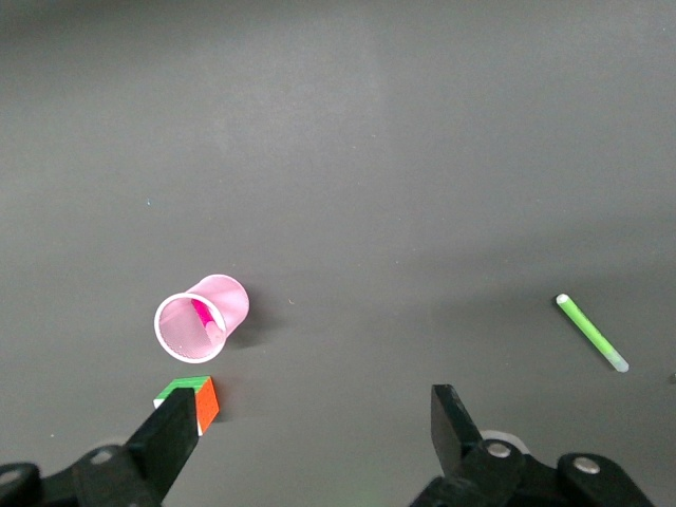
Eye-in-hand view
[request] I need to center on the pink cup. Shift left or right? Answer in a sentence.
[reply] To line up with the pink cup, the gripper must shift left.
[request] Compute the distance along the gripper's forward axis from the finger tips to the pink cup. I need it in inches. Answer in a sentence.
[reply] Counting only the direction the gripper points, the pink cup is ahead of the jaw tips by 15.2 inches.
